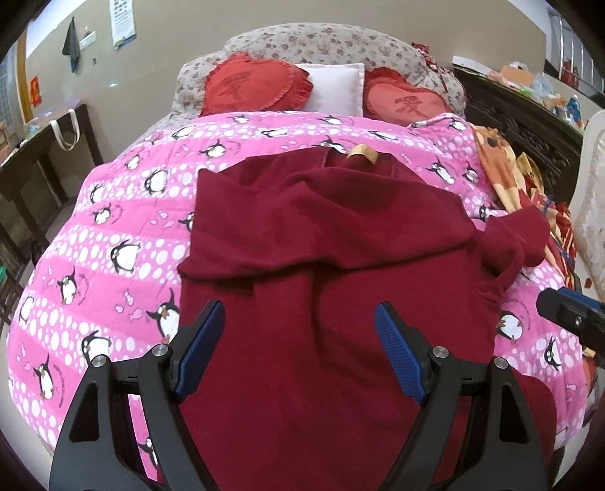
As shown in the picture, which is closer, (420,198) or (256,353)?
(256,353)

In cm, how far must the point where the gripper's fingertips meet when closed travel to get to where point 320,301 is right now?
7.6

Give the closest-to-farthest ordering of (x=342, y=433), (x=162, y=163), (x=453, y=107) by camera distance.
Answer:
(x=342, y=433), (x=162, y=163), (x=453, y=107)

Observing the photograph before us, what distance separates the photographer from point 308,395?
0.465ft

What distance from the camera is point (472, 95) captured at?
0.78 metres

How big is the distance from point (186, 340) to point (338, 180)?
216 millimetres

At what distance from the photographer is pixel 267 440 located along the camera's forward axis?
125 millimetres

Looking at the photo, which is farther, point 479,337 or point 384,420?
point 479,337

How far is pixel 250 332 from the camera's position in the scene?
0.19 meters

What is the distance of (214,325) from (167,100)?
1498 mm

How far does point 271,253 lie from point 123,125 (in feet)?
5.50

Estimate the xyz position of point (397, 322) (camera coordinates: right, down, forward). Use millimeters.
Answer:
(44, 34, 94)

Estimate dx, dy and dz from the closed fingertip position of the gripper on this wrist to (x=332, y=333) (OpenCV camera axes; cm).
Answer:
(2.7, 3.5, 4.9)

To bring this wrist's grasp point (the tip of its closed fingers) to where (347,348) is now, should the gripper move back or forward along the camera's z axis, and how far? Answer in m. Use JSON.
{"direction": "forward", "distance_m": 0.038}

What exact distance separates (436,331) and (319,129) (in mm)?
350

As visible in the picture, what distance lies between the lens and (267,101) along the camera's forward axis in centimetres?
62.3

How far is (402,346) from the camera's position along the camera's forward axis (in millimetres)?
80

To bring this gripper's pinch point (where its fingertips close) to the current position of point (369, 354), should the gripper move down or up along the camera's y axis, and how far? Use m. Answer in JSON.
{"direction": "down", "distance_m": 0.048}

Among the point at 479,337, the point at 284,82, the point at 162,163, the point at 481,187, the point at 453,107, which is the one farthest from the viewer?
the point at 453,107

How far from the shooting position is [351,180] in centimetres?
24.5

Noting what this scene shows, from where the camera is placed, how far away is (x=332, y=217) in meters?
0.23

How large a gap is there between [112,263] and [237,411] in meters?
0.25

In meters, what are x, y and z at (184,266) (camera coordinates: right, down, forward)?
(-0.122, 0.020, 0.225)

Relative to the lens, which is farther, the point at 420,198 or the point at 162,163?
the point at 162,163

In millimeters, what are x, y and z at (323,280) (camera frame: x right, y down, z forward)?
(22, 31, 216)

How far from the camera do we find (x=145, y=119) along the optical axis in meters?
1.08

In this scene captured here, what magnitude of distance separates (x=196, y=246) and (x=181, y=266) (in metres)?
0.03
